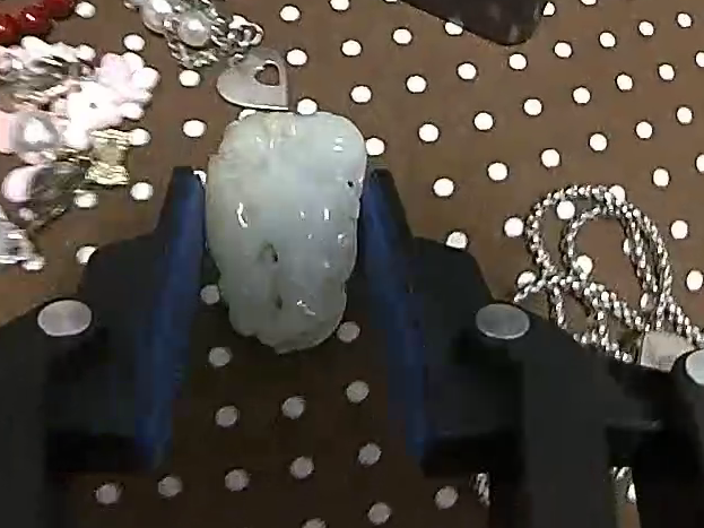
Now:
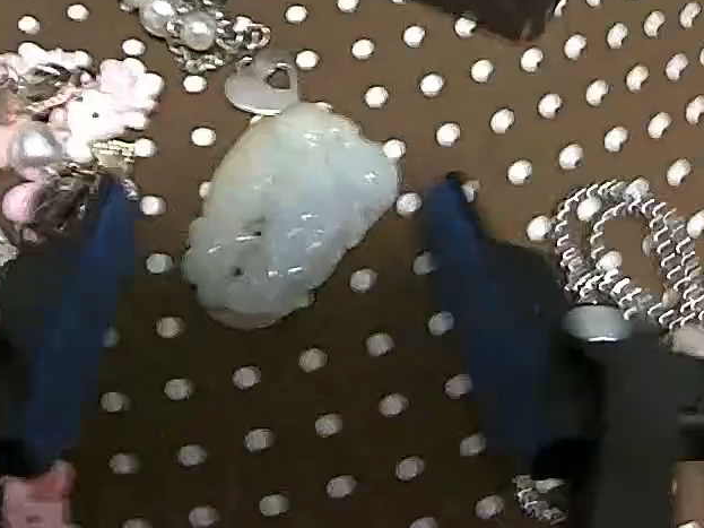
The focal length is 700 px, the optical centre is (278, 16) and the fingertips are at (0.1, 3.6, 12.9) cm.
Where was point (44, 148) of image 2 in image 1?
[44, 135]
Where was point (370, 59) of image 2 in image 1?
[358, 58]
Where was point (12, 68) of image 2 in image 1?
[18, 59]
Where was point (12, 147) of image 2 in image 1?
[15, 133]
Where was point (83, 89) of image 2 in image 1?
[83, 81]
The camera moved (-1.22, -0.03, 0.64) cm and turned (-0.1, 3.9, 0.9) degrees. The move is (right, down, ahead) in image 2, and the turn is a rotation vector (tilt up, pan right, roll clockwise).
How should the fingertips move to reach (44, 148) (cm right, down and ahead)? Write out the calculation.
Same point in image 1: (44, 135)
Lens distortion: small
Corrected for the turn = (44, 135) rotated by (0.1, -3.9, -0.9) degrees = (-8, 141)
Parallax in x = -8 - 44 = -52 px
Pixels from centre = -8 - 278 = -286 px
Depth = (focal length * move right - pixels from centre * move ahead) / parallax = (700 * (-1.22) - (-286) * 0.64) / (-52) = (-854 - (-183.04)) / (-52) = -670.96 / (-52) = 12.9 cm
Right of the camera ~ -4.6 cm
Down from the camera ~ 2.6 cm
From the fingertips = (right, down, depth) - fingertips = (-4.6, 2.6, 12.9) - (0.1, 3.6, 12.9) = (-4.7, -1.0, 0.0) cm
Would closing now pinch that exact spot? maybe
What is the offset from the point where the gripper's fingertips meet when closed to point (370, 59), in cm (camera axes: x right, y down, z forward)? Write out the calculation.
Same point in image 1: (358, 58)
Lens distortion: small
Corrected for the turn = (358, 58) rotated by (0.1, -3.9, -0.9) degrees = (311, 56)
Parallax in x = 311 - 370 = -59 px
Pixels from centre = 311 - 278 = 33 px
Depth = (focal length * move right - pixels from centre * move ahead) / parallax = (700 * (-1.22) - 33 * 0.64) / (-59) = (-854 - 21.12) / (-59) = -875.12 / (-59) = 14.8 cm
Right of the camera = (x - centre x) * depth / focal length = (370 - 278) * 14.8 / 700 = 1.9 cm
Down from the camera = (y - centre y) * depth / focal length = (59 - 16) * 14.8 / 700 = 0.9 cm
From the fingertips = (right, down, depth) - fingertips = (1.9, 0.9, 14.8) - (0.1, 3.6, 12.9) = (1.8, -2.7, 1.9) cm
Would closing now pinch that exact spot? no
